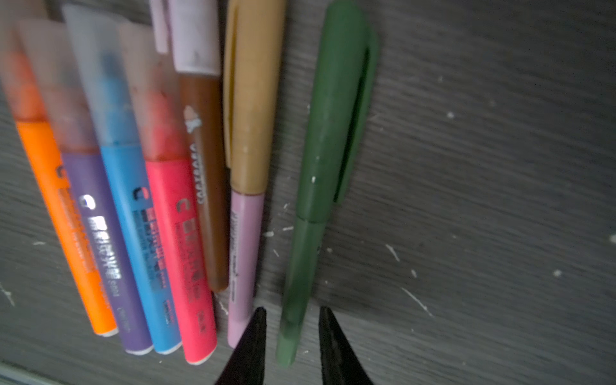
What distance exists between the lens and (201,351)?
104mm

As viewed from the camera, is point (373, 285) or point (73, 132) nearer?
point (73, 132)

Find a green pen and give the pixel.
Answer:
[306, 253]

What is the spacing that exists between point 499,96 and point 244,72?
7.7cm

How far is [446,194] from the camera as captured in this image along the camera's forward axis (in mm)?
78

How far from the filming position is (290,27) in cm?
6.6

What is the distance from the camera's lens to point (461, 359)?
0.103 metres

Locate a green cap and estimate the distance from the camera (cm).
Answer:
(336,116), 6.3 cm

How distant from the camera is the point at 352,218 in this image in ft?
0.280

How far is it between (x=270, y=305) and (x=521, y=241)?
0.347 feet

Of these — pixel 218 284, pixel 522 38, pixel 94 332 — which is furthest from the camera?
pixel 94 332

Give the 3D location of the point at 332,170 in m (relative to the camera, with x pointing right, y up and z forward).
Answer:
(0.012, 0.007, 0.069)

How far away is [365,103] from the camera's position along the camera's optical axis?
0.067 meters

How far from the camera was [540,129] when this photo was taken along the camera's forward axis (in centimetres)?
6.7

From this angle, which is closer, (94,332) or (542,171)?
(542,171)

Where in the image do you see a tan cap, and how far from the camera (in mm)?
(251, 100), 63 mm

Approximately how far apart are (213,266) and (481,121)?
10.8cm

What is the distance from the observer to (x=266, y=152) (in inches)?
2.76

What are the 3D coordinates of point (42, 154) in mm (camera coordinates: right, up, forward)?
(-90, 13, 76)

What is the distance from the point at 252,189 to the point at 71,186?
6.7 centimetres
